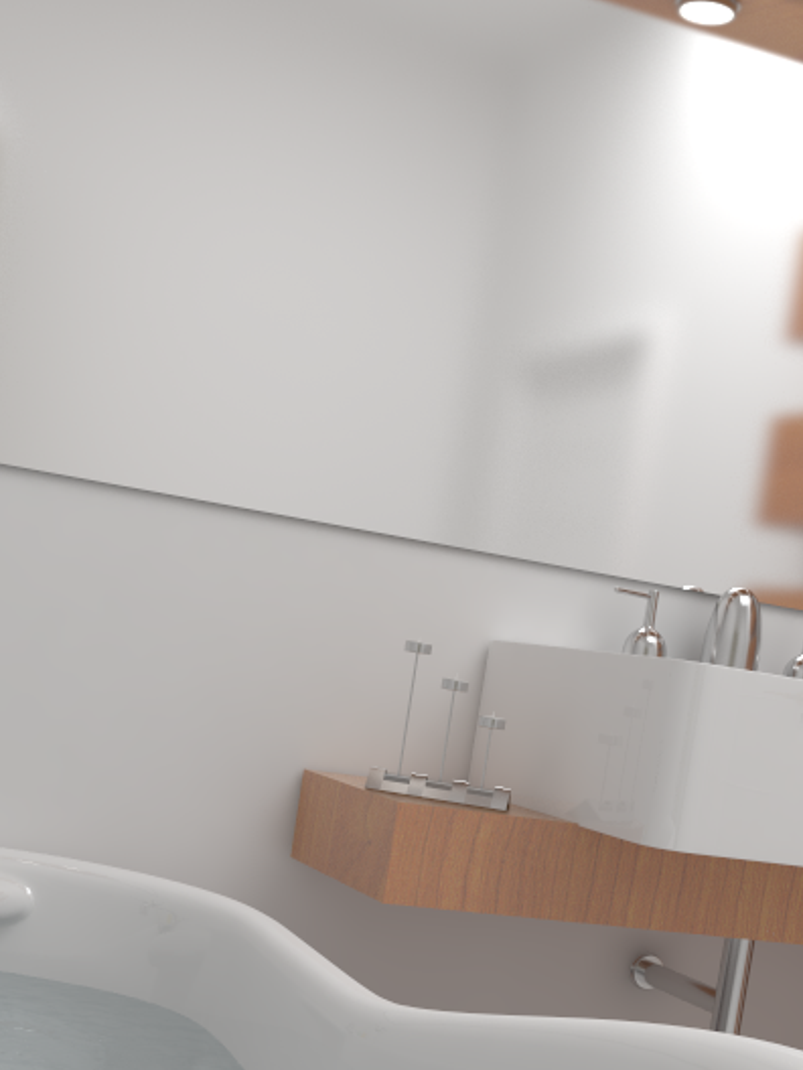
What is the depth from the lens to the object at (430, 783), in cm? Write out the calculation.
Opposite edges: (427, 643), (427, 798)
Physical size across the view: about 19.8 cm
Size in the image = 798 - 643 = 155 px
Focal length: about 1800 px
Distance from the camera = focal length * physical size / size in the image = 1800 * 19.8 / 155 = 229.9 cm
